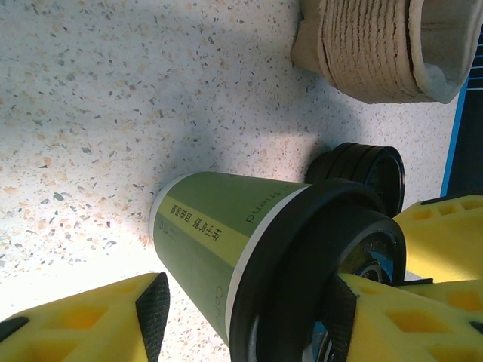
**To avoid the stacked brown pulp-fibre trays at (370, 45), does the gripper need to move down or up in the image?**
down

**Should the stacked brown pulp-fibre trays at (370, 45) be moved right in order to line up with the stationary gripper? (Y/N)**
N

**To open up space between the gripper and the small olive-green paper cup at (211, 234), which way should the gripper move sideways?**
right

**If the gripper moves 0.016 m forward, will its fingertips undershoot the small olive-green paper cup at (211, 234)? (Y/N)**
Y

